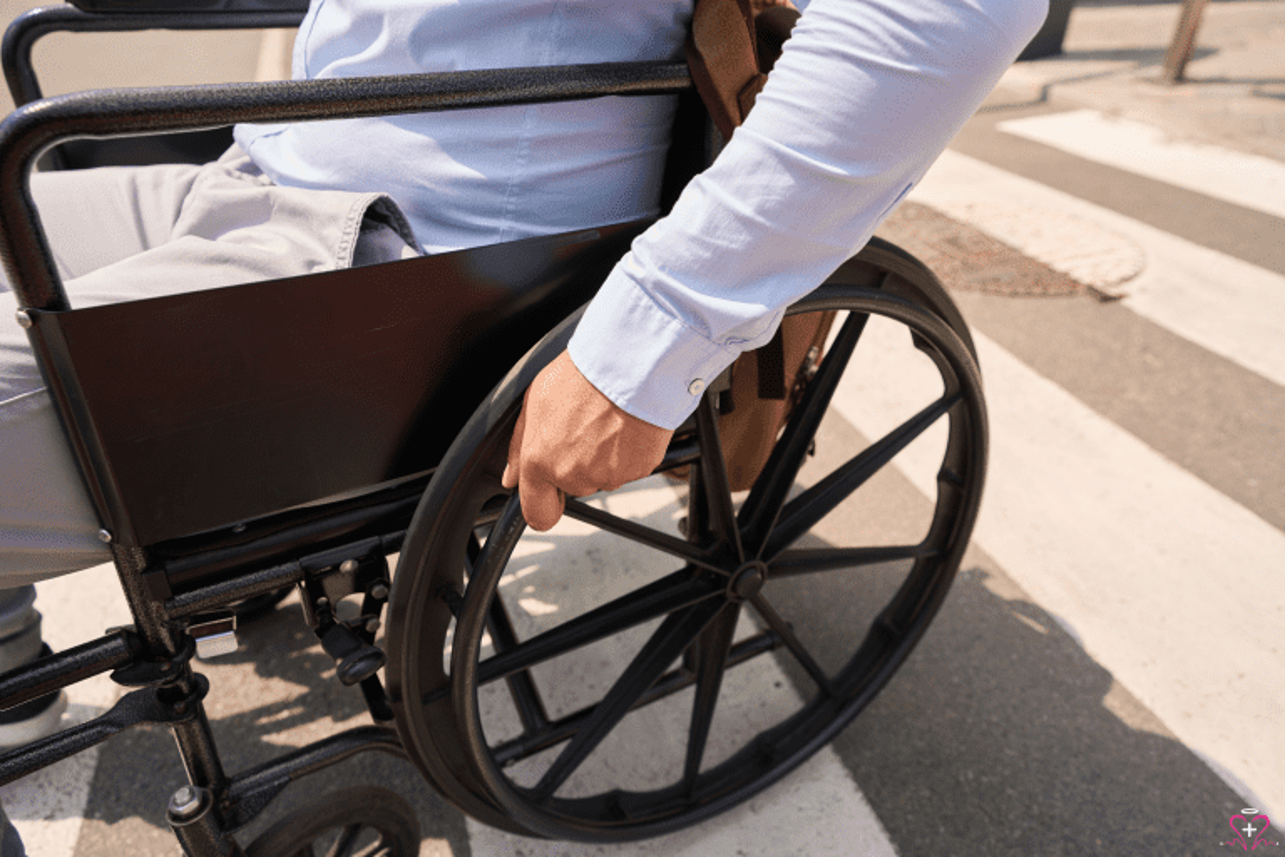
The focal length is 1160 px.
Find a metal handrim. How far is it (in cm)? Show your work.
Position in the image: (701, 623)
Endpoints: (455, 794), (982, 442)
Apparent size = sqrt((982 - 455)^2 + (794 - 442)^2) = 634 px
Physical size ≈ 59.2 cm
Distance from the camera = focal length * physical size / apparent size = 1160 * 59.2 / 634 = 108.3 cm
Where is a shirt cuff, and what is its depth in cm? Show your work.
Position in the image: (645, 354)
Endpoints: (588, 308), (700, 400)
Apparent size = sqrt((700 - 588)^2 + (400 - 308)^2) = 145 px
Physical size ≈ 9.6 cm
Distance from the camera = focal length * physical size / apparent size = 1160 * 9.6 / 145 = 76.8 cm
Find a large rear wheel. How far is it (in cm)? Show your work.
Position in the image: (691, 611)
Endpoints: (420, 762), (982, 400)
Apparent size = sqrt((982 - 420)^2 + (762 - 400)^2) = 668 px
Physical size ≈ 65.6 cm
Distance from the camera = focal length * physical size / apparent size = 1160 * 65.6 / 668 = 113.9 cm
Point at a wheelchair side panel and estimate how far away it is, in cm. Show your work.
Position in the image: (302, 377)
Endpoints: (76, 447), (648, 221)
Apparent size = sqrt((648 - 76)^2 + (447 - 221)^2) = 615 px
Physical size ≈ 42.2 cm
Distance from the camera = focal length * physical size / apparent size = 1160 * 42.2 / 615 = 79.6 cm
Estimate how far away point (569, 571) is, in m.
1.493
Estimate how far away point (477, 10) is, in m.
0.866
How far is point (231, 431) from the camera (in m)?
0.787
